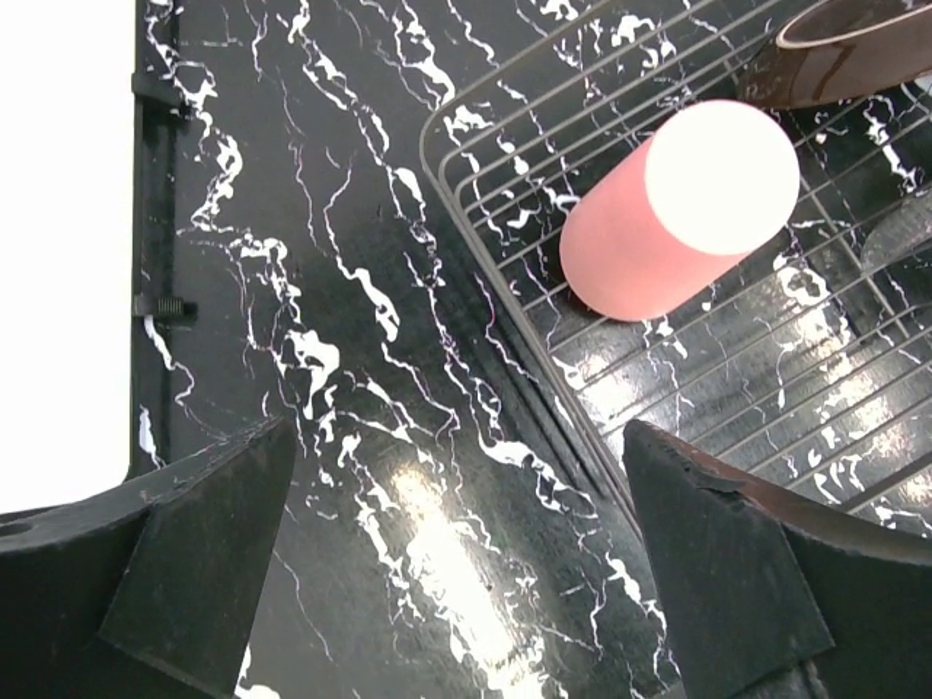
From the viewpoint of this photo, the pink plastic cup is 0.22 metres away.
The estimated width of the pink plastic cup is 0.06 metres.
